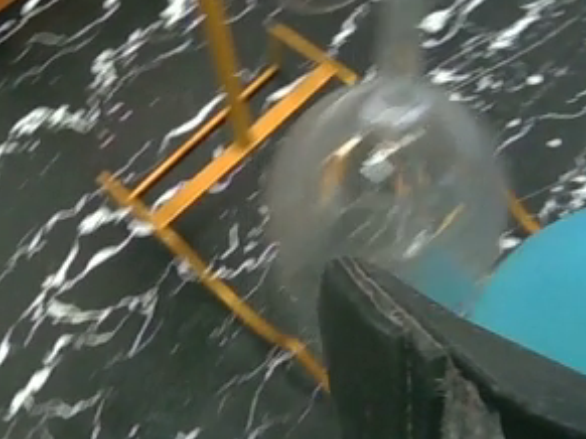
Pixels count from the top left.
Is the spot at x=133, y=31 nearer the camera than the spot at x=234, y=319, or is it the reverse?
the spot at x=234, y=319

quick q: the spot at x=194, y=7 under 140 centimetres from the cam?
yes

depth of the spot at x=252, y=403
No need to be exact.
45 centimetres

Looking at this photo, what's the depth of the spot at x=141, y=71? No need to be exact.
57 centimetres

